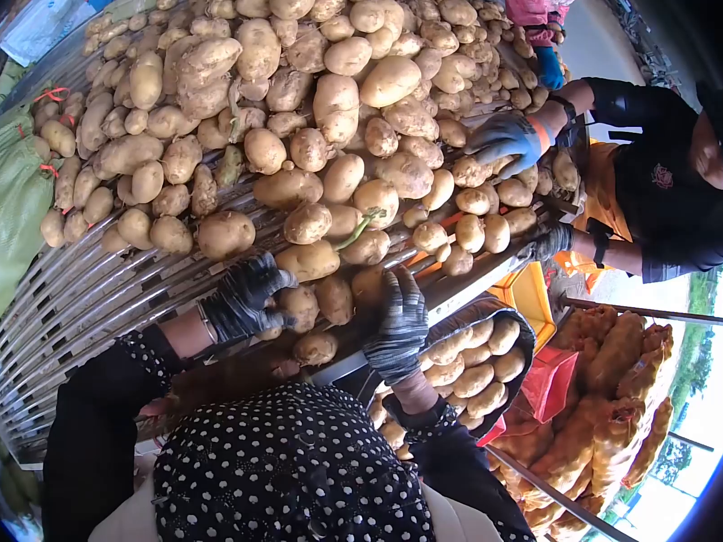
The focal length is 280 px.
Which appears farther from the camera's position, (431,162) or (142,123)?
(431,162)

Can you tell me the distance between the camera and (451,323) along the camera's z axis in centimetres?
53.2

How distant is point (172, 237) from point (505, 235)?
53.5 centimetres

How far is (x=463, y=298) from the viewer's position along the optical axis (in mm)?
434

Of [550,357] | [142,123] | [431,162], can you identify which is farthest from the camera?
[550,357]

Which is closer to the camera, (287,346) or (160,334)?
(160,334)

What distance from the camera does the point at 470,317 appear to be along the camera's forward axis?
0.53 meters

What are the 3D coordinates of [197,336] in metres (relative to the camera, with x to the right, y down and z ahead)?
(-0.197, 0.081, 0.286)

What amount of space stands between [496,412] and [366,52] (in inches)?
31.82

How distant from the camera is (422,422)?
0.34m

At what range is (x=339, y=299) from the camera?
373 mm

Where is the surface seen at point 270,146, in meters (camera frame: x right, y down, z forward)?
(-0.110, -0.154, 0.304)

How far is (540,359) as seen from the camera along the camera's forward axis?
918 mm

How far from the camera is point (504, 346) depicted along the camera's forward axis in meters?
0.57

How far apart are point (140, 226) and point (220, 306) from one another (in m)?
0.17

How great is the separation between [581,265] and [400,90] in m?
0.73

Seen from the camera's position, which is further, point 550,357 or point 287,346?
point 550,357

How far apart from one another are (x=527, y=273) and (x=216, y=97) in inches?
38.50

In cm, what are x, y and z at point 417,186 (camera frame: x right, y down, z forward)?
(8.4, -12.5, 39.2)

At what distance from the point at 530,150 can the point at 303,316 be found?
1.481 feet

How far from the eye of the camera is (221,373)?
1.177ft

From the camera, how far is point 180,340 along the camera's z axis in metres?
0.27

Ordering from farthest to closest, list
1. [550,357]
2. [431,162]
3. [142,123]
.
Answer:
[550,357], [431,162], [142,123]
